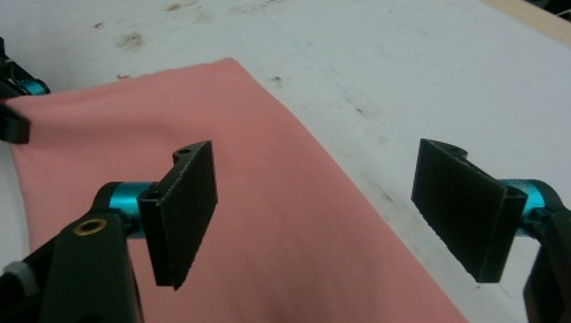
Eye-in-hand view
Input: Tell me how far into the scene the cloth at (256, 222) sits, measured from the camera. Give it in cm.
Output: Its depth is about 17.6 centimetres.
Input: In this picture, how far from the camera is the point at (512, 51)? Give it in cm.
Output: The depth is 26.0 centimetres.
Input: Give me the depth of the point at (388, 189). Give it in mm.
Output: Looks like 189 millimetres.
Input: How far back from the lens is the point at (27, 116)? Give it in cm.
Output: Roughly 19.0 centimetres.
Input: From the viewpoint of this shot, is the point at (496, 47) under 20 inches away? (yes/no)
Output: Yes
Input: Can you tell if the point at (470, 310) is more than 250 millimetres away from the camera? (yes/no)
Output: No
